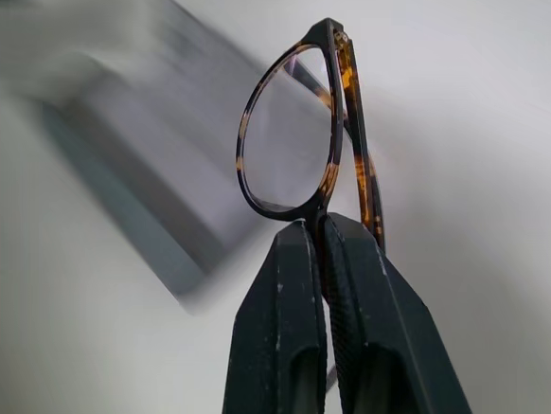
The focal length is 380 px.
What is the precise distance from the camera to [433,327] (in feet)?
0.209

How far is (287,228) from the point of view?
0.089 metres

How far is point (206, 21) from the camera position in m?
0.261

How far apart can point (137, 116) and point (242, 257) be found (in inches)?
4.66

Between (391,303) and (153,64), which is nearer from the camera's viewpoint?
(391,303)

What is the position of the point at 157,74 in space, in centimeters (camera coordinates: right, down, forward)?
(-7.8, -8.8, 24.8)

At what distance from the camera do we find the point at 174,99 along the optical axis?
0.778 feet

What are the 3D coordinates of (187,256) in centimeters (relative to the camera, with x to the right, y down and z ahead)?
(-4.5, 2.5, 19.3)

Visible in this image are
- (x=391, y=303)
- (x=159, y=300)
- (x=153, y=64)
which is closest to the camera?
(x=391, y=303)

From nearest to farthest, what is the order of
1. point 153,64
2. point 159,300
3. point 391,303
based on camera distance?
point 391,303
point 159,300
point 153,64

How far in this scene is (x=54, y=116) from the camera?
24.4cm

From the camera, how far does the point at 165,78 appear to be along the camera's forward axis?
246 mm

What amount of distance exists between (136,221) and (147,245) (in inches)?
0.65

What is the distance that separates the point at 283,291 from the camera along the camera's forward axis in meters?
0.067

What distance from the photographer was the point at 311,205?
10.1 centimetres

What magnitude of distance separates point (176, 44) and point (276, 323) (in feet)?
0.798

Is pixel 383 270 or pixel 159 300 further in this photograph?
pixel 159 300

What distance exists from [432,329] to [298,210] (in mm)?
50

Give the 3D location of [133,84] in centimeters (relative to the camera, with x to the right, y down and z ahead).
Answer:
(-9.3, -8.0, 24.7)

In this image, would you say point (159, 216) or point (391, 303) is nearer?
point (391, 303)

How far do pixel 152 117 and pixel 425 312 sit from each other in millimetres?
212

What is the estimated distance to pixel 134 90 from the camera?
0.245 meters

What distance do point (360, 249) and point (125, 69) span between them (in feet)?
0.778
